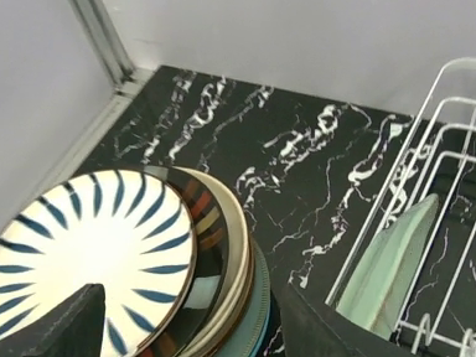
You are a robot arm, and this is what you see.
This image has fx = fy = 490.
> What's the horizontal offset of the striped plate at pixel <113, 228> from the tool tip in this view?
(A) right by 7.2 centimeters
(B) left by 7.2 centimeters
B
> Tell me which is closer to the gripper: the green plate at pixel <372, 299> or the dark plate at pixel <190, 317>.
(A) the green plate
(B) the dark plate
A
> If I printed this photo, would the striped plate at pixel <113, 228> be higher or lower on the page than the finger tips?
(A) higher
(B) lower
A
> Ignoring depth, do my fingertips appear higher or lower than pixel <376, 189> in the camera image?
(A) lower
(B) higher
A
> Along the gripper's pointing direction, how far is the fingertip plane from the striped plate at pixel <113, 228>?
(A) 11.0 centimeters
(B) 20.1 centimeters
B
